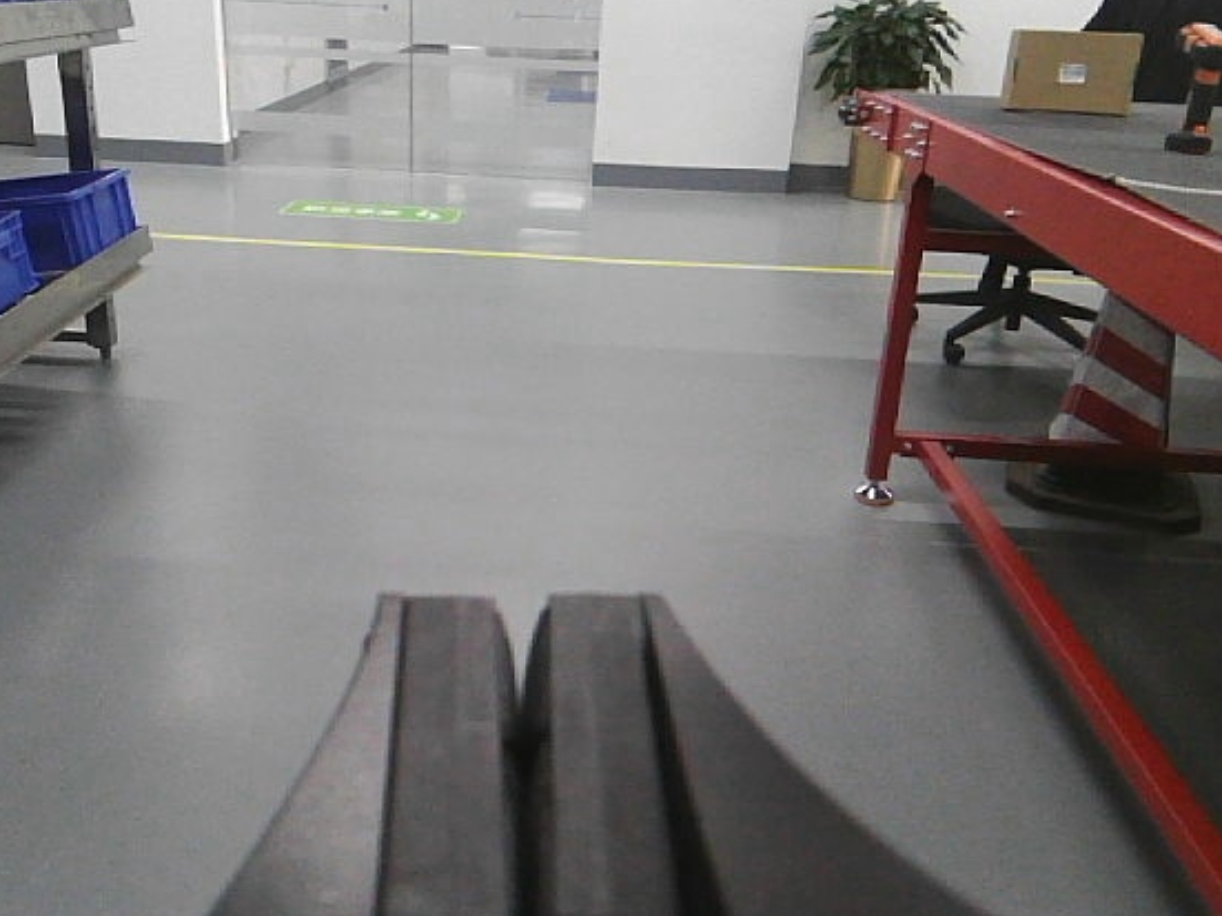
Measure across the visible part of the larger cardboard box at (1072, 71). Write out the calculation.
Physical size ≈ 25.3 cm
Endpoints: (1008, 68), (1135, 74)
Apparent size = sqrt((1135 - 1008)^2 + (74 - 68)^2) = 127 px
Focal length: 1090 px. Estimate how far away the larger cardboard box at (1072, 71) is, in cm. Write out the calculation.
Distance = focal length * physical size / apparent size = 1090 * 25.3 / 127 = 217.1 cm
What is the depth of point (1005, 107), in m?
2.211
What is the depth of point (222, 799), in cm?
140.8
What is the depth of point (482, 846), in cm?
8.3
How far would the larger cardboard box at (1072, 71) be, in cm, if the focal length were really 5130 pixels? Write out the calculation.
Distance = focal length * physical size / apparent size = 5130 * 25.3 / 127 = 1022.0 cm
